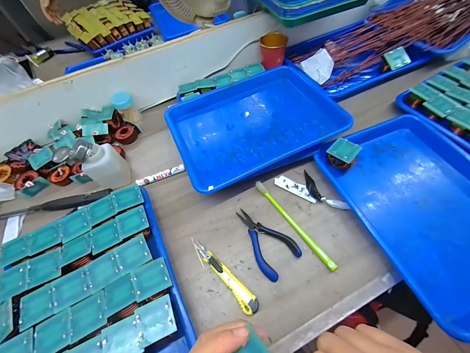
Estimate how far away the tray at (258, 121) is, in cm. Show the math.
Opposite edges: (186, 172), (347, 111)
Physical size across the view ≈ 37.4 cm
Size in the image = √((347 − 186)² + (172 − 111)²) = 172 px
Focal length ≈ 210 px
Distance = focal length × physical size / size in the image = 210 × 37.4 / 172 = 45.7 cm
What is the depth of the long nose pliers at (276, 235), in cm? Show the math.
Opposite edges: (241, 208), (275, 282)
Physical size across the view ≈ 13.6 cm
Size in the image = √((275 − 241)² + (282 − 208)²) = 81 px
Distance = focal length × physical size / size in the image = 210 × 13.6 / 81 = 35.3 cm
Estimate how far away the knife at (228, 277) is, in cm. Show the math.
Opposite edges: (193, 239), (256, 312)
Physical size across the view ≈ 15.3 cm
Size in the image = √((256 − 193)² + (312 − 239)²) = 96 px
Distance = focal length × physical size / size in the image = 210 × 15.3 / 96 = 33.5 cm
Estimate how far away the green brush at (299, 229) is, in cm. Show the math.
Opposite edges: (256, 183), (335, 270)
Physical size across the view ≈ 20.4 cm
Size in the image = √((335 − 256)² + (270 − 183)²) = 118 px
Distance = focal length × physical size / size in the image = 210 × 20.4 / 118 = 36.3 cm
